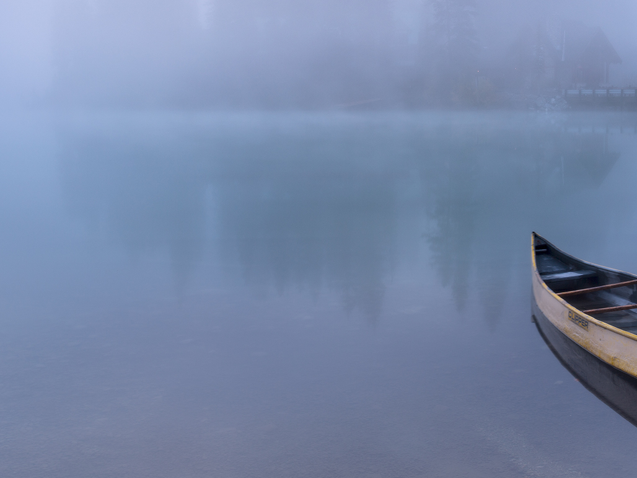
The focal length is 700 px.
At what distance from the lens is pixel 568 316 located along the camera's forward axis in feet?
33.0

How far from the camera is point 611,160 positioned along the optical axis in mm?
36595

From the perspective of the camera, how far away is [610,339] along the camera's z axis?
8999 millimetres

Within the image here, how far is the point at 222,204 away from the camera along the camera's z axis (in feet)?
84.8

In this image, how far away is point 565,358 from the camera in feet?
33.8

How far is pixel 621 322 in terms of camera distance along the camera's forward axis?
10.3 metres

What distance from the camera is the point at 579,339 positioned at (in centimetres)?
983

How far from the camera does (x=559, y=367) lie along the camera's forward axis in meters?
10.0

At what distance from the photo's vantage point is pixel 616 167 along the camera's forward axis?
3388cm
